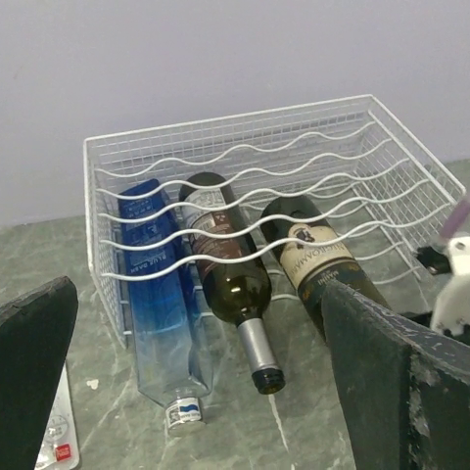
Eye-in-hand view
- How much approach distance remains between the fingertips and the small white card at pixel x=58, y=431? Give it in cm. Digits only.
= 2.9
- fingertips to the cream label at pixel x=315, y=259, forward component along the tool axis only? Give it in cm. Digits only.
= 17.2
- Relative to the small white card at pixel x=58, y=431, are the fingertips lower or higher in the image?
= higher
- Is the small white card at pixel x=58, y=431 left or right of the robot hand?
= left
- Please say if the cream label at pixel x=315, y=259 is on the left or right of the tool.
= right
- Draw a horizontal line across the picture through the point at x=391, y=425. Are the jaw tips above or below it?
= above
